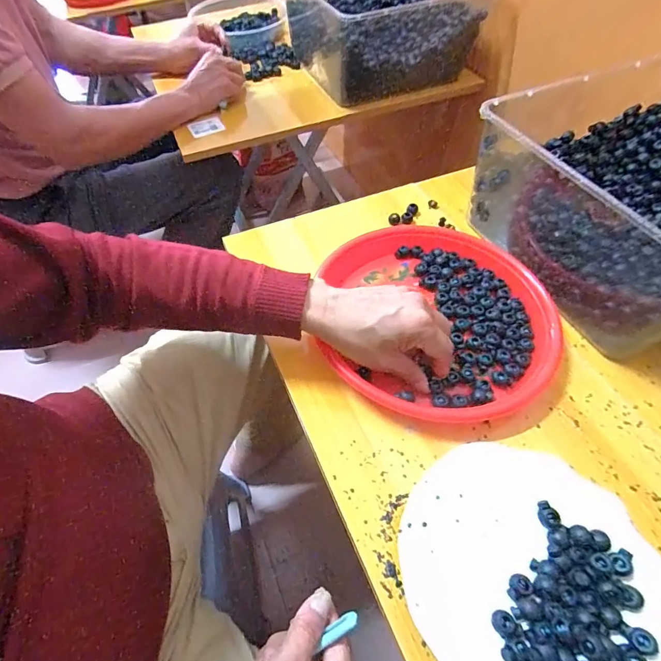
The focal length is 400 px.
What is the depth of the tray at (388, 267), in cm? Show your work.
Endpoints: (319, 344), (564, 344)
Actual span ~ 27.1 cm
Apparent span = 564 - 319 = 245 px
Distance = focal length * actual span / apparent span = 400 * 27.1 / 245 = 44.2 cm
